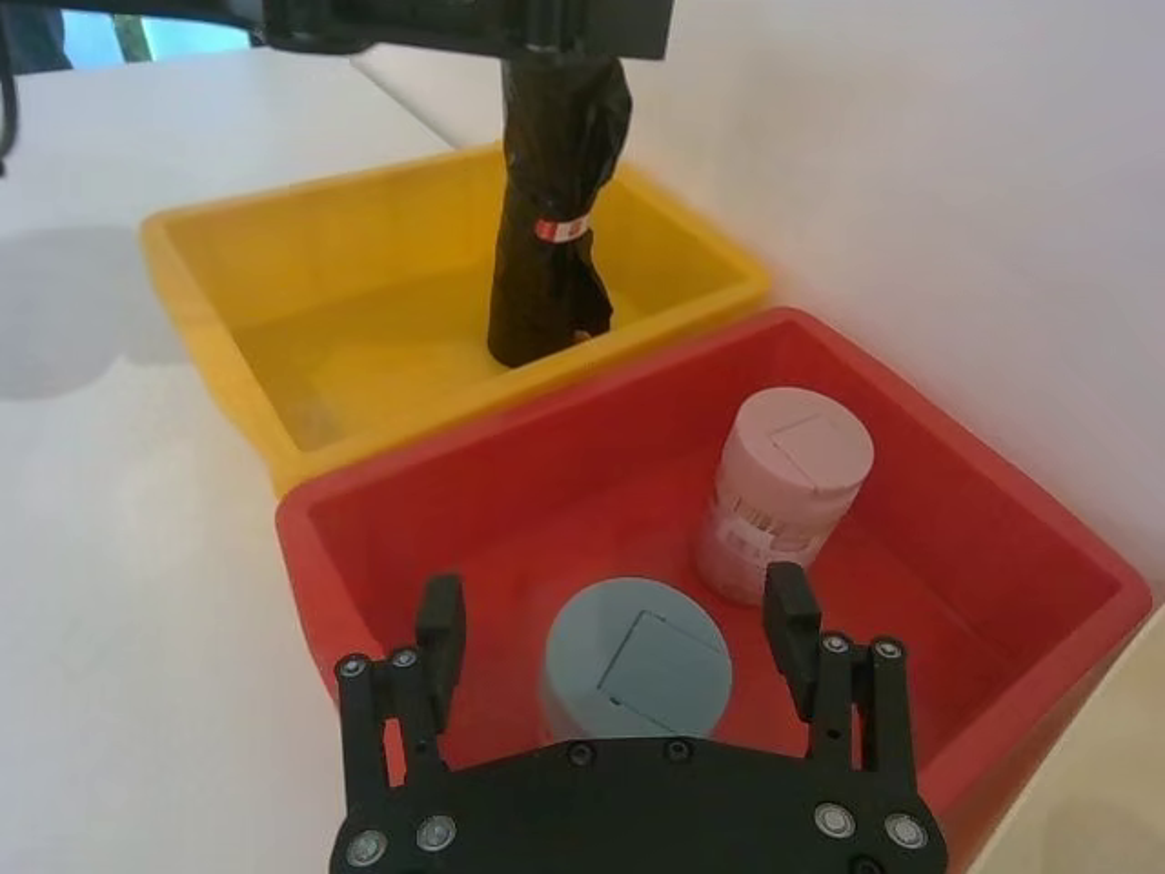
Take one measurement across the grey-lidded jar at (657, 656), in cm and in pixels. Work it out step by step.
Physical size ≈ 5.0 cm
Endpoints: (544, 658), (730, 656)
Size in the image = √((730 - 544)² + (658 - 656)²) = 186 px
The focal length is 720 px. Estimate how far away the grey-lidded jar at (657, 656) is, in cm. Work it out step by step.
Depth = focal length · physical size / size in the image = 720 · 5.0 / 186 = 19.4 cm
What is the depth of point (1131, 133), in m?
0.223
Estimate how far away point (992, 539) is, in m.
0.276
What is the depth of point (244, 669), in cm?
26.1
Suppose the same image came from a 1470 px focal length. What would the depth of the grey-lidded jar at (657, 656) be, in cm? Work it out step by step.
Depth = focal length · physical size / size in the image = 1470 · 5.0 / 186 = 39.5 cm
